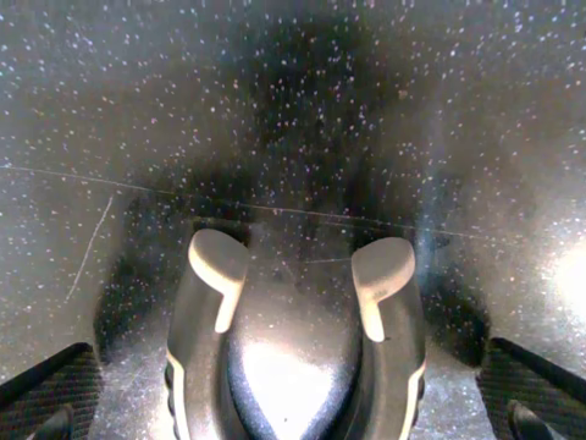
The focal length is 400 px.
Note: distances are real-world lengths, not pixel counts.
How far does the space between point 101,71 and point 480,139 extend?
73 mm

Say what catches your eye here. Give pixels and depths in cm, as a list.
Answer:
- pliers (203, 330): 7.5 cm

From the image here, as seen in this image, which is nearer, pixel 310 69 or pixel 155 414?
pixel 310 69

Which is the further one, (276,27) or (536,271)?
(536,271)

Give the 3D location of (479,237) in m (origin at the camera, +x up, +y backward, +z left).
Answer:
(-0.004, -0.086, -0.040)

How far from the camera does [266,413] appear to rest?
4.05 inches

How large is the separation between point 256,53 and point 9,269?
7.1 cm

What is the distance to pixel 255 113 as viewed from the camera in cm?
7.5

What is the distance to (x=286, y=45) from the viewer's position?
7.1 cm

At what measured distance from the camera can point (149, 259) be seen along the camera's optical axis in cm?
8.5

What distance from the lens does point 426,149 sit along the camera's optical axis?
79 mm

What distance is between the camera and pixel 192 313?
0.074 metres

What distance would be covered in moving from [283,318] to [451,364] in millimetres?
44

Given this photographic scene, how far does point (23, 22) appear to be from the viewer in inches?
2.66

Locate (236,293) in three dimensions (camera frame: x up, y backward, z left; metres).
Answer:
(-0.014, -0.073, 0.011)

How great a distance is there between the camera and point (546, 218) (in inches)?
3.36

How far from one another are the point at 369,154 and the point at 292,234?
0.023 metres
